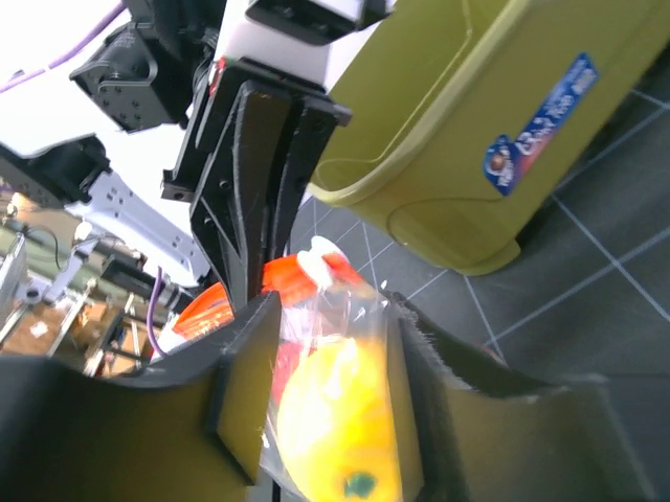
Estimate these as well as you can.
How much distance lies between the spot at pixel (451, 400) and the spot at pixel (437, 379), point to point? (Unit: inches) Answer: The distance is about 0.5 inches.
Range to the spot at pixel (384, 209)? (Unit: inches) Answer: Close to 12.5 inches.
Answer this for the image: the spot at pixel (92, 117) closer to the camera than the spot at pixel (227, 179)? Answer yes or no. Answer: no
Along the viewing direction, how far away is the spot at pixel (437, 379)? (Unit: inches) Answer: About 2.9 inches from the camera.
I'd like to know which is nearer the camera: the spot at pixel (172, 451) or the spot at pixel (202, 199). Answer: The spot at pixel (172, 451), by the look of it.
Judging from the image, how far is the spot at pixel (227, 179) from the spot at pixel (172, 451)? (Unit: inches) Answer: Roughly 7.2 inches in a straight line.
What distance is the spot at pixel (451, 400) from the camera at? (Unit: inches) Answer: Depth: 2.4 inches.
